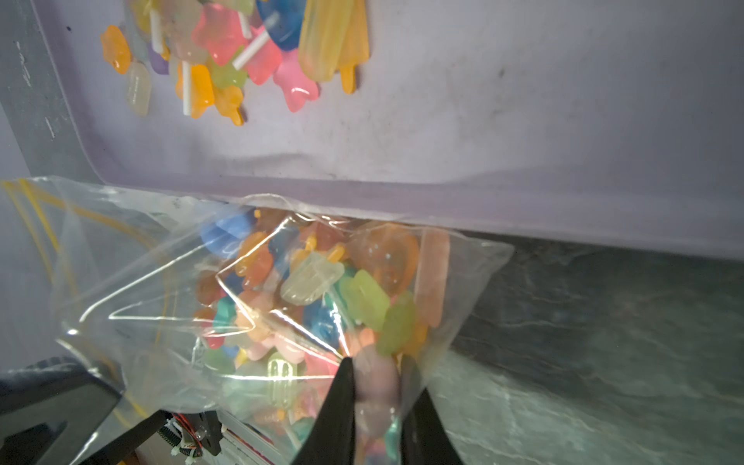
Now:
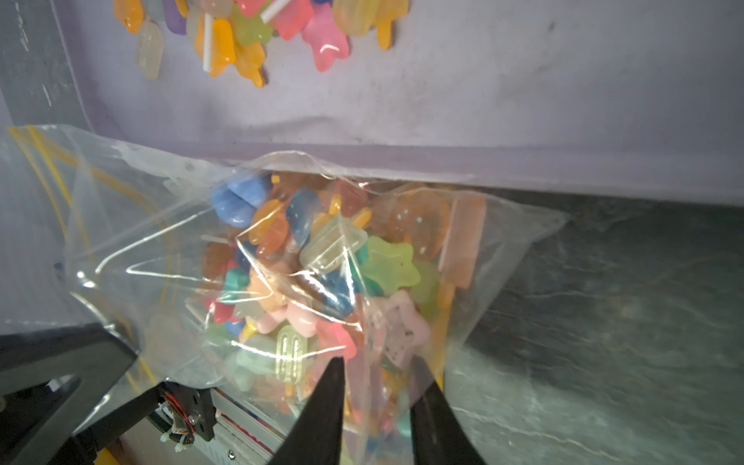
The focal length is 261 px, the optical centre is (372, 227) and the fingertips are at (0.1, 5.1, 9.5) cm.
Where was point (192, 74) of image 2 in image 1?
[178, 111]
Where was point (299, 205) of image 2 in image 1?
[280, 240]
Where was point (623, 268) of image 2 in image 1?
[588, 300]
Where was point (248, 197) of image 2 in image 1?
[233, 231]
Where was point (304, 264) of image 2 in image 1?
[284, 298]
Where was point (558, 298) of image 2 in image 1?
[529, 328]
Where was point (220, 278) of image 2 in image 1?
[210, 310]
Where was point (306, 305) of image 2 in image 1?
[289, 337]
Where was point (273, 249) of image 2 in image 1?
[258, 281]
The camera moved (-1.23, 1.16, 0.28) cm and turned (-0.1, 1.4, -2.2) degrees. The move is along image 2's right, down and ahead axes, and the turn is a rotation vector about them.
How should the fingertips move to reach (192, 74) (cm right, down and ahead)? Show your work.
In image 1: (178, 111)
Lens distortion: small, but non-square pixels can throw off triangulation
Depth ~ 13.6 cm
Right of the camera ~ -9.4 cm
Down from the camera ~ -7.4 cm
Offset = (right, down, depth) - fingertips = (-9.4, -7.4, 13.6) - (0.1, 5.1, 9.5) = (-9.5, -12.5, 4.1) cm
Between the fingers? no
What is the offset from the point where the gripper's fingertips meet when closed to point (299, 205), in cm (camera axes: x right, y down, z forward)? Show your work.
In image 1: (280, 240)
Lens distortion: small, but non-square pixels can throw off triangulation
Depth ~ 9.9 cm
Right of the camera = (x - centre x) * depth / focal length = (299 - 372) * 9.9 / 261 = -2.8 cm
Down from the camera = (y - centre y) * depth / focal length = (205 - 227) * 9.9 / 261 = -0.8 cm
Offset = (right, down, depth) - fingertips = (-2.8, -0.8, 9.9) - (0.1, 5.1, 9.5) = (-2.9, -5.9, 0.4) cm
Between the fingers? no
